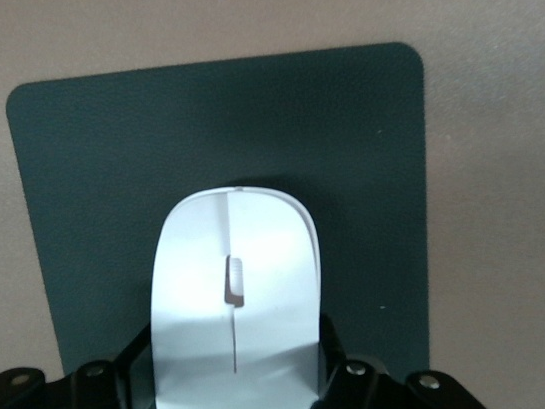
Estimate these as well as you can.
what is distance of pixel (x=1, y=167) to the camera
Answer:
0.153 meters
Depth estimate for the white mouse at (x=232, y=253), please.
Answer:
0.125 meters
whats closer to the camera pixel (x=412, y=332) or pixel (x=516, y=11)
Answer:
pixel (x=516, y=11)
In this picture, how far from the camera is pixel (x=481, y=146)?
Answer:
0.155 meters
